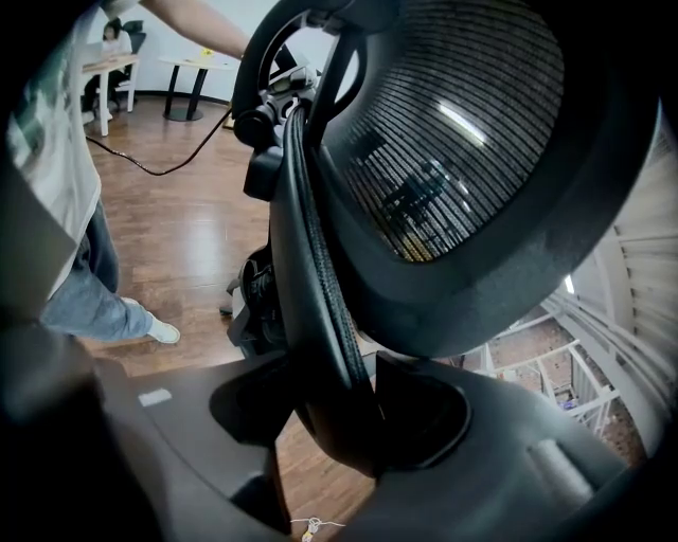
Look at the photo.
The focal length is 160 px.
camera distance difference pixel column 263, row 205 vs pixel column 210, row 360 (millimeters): 693
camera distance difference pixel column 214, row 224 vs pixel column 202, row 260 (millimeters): 136
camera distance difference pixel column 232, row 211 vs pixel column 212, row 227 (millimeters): 156
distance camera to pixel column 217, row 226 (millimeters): 1009
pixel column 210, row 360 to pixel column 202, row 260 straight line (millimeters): 622
